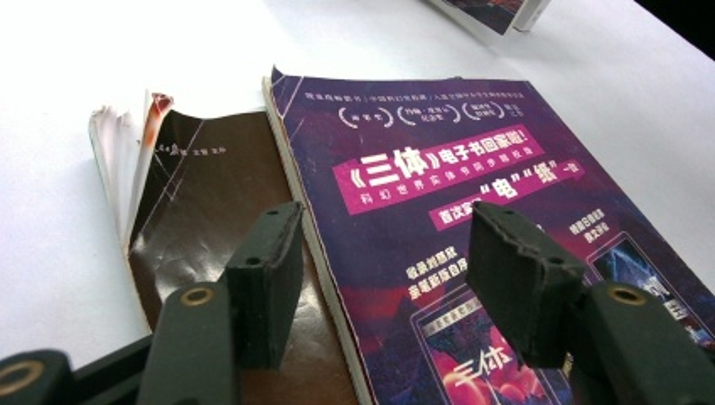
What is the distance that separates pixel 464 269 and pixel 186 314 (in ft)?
0.372

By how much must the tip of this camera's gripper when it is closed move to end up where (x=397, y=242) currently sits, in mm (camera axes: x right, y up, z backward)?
(6, -8, -34)

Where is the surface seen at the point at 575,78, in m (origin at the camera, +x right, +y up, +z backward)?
(0.182, 0.103, -0.302)

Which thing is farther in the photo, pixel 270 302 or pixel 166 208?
pixel 166 208

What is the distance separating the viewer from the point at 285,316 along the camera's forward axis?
8.1 centimetres

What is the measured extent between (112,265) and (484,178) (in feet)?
0.533

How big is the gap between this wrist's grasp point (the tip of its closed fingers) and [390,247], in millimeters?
33

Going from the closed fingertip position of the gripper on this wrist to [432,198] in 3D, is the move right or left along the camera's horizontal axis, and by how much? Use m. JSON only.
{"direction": "right", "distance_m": 0.024}

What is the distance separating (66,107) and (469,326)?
19.1cm

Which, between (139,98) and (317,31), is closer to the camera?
(139,98)

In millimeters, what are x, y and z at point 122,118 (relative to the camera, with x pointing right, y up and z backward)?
(-82, 29, -127)

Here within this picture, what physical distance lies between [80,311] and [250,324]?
8.3cm

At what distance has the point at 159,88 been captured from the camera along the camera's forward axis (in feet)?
0.581

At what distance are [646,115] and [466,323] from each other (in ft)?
0.921

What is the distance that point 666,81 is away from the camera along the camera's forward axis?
0.352 metres

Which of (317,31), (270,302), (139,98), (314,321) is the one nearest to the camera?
(270,302)

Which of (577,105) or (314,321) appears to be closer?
(314,321)

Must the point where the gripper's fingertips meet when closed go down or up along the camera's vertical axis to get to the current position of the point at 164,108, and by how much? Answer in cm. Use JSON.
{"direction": "up", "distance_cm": 4.0}

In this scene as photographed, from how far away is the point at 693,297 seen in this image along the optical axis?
0.176 meters

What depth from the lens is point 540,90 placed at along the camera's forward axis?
0.275 metres

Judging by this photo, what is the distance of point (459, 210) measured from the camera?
16.6cm

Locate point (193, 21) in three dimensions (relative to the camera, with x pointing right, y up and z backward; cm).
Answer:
(-9.7, 10.7, -21.4)

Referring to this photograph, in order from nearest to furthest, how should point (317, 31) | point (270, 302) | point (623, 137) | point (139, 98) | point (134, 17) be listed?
1. point (270, 302)
2. point (139, 98)
3. point (134, 17)
4. point (317, 31)
5. point (623, 137)

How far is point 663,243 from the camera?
191mm

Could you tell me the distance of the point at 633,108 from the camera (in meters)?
0.298

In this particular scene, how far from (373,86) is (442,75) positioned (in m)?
0.075

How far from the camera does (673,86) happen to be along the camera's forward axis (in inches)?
13.75
